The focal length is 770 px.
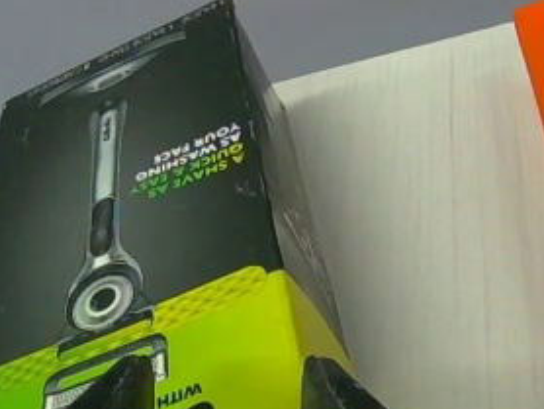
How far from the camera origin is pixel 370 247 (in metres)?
0.250

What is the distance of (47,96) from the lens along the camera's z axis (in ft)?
0.914

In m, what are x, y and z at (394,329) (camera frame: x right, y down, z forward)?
(0.035, 0.037, 0.225)

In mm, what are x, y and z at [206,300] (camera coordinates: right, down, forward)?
(-15, 22, 178)

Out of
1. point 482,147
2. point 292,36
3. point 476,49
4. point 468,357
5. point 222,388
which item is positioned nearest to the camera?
point 222,388

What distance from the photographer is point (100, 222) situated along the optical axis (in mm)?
213

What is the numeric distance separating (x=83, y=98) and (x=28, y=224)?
58mm

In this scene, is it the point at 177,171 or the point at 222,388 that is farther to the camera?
the point at 177,171

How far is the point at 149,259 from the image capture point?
0.638 ft

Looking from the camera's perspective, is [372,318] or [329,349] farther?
[372,318]

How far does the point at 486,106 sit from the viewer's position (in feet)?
0.891

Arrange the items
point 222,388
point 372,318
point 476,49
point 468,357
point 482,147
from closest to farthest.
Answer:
1. point 222,388
2. point 468,357
3. point 372,318
4. point 482,147
5. point 476,49

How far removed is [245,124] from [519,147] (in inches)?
3.61

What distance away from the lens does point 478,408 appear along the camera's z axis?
19.8 cm

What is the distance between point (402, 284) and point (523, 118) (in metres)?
0.073

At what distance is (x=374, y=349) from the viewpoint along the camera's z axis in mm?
222

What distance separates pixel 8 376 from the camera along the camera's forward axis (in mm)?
190

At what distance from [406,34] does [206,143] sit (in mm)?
151

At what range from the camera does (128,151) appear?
9.18 inches

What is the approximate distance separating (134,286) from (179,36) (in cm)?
11.4

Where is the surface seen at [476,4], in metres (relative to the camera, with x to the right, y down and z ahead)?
(0.083, -0.081, 0.325)

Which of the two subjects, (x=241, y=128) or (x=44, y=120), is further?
(x=44, y=120)

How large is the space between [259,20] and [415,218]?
0.138m
